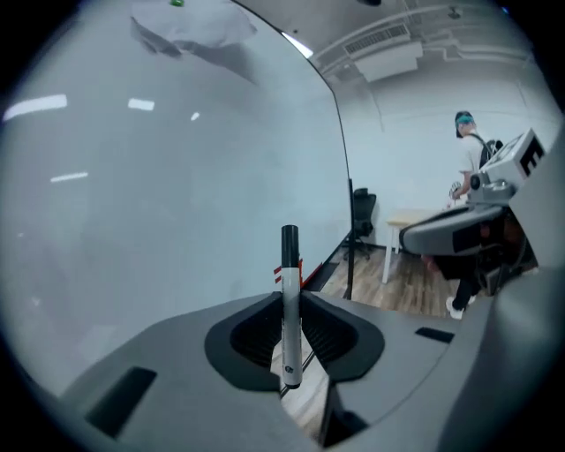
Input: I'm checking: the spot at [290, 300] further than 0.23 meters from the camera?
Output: no
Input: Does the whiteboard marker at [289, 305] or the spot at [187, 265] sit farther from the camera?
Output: spot at [187, 265]
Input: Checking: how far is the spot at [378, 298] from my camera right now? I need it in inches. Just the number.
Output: 45.0
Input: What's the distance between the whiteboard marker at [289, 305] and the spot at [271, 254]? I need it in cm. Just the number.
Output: 17.6
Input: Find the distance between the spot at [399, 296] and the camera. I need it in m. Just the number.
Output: 1.072
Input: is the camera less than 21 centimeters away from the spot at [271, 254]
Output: no
